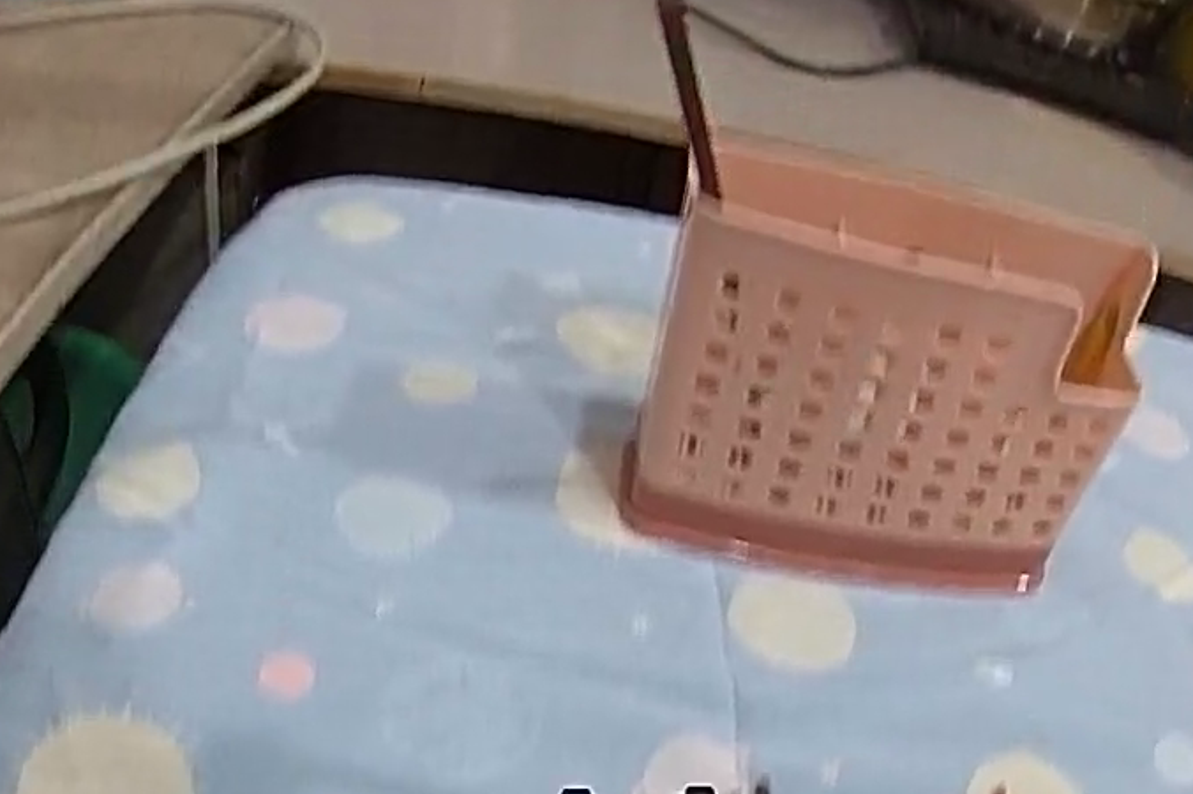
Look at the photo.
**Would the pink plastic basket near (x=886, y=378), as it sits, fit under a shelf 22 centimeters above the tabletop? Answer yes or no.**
yes

